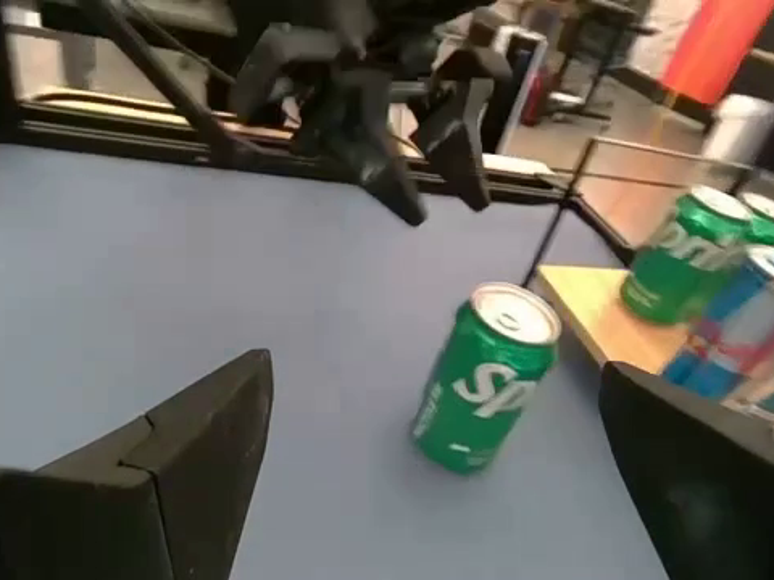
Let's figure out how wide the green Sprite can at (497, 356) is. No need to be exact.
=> 6 cm
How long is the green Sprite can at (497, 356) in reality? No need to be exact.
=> 13 cm
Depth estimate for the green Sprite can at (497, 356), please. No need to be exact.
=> 29 cm
